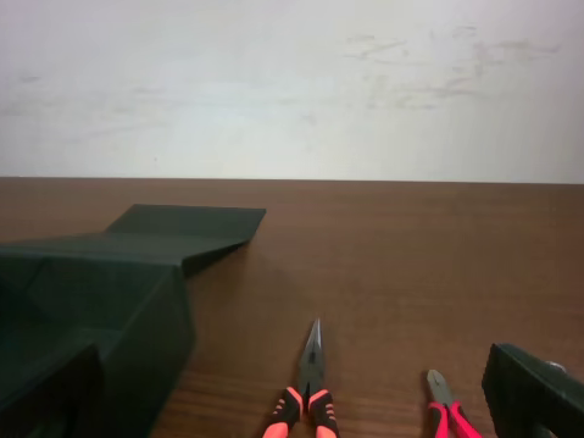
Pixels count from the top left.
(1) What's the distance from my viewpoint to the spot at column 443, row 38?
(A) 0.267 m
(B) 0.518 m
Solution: B
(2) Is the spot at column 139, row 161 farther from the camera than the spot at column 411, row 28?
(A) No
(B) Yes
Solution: B
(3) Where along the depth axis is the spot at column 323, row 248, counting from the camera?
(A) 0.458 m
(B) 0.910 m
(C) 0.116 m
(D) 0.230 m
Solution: A
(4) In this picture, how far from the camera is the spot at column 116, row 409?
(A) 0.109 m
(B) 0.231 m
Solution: B
